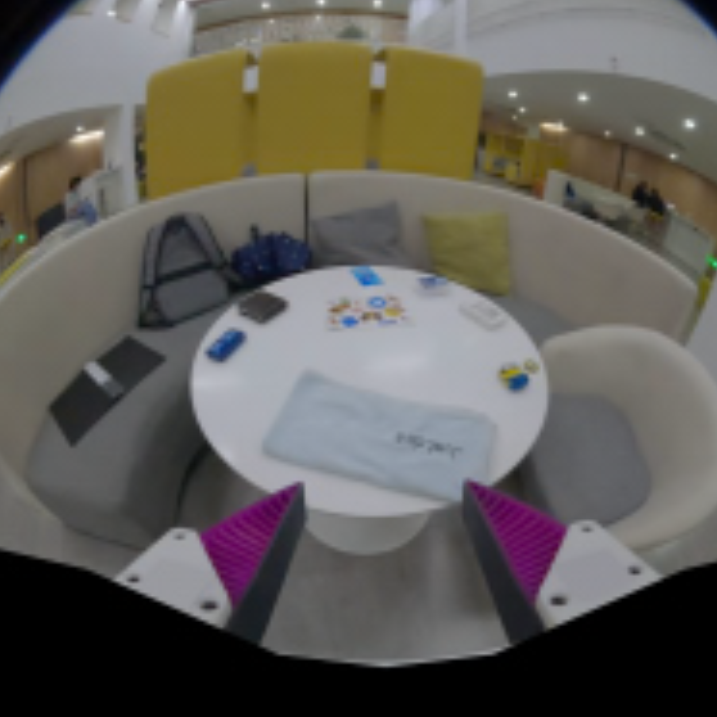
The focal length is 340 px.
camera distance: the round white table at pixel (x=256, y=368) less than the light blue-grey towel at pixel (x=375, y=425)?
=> no
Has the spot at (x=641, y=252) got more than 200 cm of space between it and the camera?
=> no
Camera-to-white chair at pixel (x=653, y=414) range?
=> Roughly 72.5 cm.
